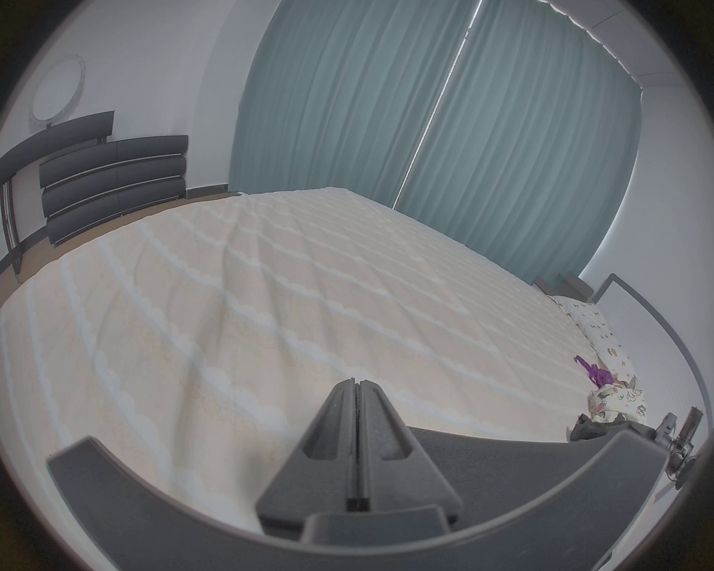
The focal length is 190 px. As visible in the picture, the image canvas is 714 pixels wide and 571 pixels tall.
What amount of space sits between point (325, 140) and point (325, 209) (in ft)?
3.429

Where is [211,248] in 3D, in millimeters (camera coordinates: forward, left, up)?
(253, 222, 57)

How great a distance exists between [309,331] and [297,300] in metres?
0.050

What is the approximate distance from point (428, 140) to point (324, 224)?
1.122 metres

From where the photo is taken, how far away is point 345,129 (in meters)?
1.136

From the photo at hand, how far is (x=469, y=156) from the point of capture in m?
1.005

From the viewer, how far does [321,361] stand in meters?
0.180

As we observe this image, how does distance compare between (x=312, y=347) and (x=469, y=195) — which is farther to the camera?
(x=469, y=195)

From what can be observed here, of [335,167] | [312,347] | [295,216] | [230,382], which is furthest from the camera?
[335,167]

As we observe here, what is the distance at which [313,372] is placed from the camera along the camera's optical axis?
16.8 cm

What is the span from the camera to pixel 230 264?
0.240m

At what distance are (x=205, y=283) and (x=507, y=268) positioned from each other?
69.19 inches

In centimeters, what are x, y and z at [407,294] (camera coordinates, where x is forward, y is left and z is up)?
(33.5, -9.2, -1.5)

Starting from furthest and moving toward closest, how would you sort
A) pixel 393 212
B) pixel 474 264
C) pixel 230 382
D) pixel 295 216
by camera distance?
pixel 393 212 → pixel 474 264 → pixel 295 216 → pixel 230 382

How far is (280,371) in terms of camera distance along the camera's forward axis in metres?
0.157

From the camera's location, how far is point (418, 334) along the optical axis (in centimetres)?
25.7

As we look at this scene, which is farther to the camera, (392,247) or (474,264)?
(474,264)

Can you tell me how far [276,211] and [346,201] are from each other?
41.9 cm

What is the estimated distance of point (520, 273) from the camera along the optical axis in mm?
1260

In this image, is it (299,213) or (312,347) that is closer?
(312,347)

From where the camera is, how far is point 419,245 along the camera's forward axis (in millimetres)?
626

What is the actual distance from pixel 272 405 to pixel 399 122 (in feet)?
5.004

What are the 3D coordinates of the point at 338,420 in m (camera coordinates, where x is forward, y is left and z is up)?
(0.064, 0.007, -0.051)
